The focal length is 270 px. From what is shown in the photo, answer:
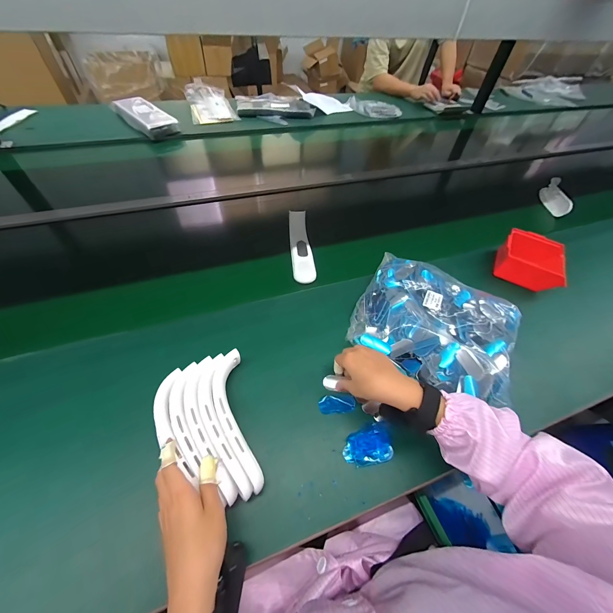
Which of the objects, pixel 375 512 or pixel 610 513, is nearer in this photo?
pixel 610 513

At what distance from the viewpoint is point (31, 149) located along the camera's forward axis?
0.90 m

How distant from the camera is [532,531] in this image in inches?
11.01

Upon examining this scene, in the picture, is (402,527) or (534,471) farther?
(402,527)

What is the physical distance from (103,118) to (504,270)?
144.0 cm

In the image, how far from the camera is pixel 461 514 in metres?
0.62

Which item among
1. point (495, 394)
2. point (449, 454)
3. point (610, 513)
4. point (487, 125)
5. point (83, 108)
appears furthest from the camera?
point (487, 125)

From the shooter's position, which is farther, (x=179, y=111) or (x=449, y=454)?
(x=179, y=111)

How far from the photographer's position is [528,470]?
0.988 ft

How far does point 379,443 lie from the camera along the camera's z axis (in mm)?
404

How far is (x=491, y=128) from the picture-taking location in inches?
75.89

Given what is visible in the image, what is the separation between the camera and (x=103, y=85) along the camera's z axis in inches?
76.46

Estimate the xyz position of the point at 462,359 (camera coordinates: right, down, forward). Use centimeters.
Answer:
(26.4, 9.1, 46.0)

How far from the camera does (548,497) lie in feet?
0.92

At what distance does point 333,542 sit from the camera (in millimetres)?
423

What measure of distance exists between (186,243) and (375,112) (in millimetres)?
1630

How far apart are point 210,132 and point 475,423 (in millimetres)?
1200

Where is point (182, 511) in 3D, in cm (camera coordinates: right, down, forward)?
(-12.8, 21.2, 28.0)

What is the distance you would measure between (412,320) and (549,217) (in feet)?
2.36

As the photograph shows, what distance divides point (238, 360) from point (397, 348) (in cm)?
28.9

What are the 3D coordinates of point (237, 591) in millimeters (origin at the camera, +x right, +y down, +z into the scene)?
(-73, 304, 289)

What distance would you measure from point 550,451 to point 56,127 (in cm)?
155.0

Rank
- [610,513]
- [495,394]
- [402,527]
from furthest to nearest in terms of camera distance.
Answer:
1. [402,527]
2. [495,394]
3. [610,513]
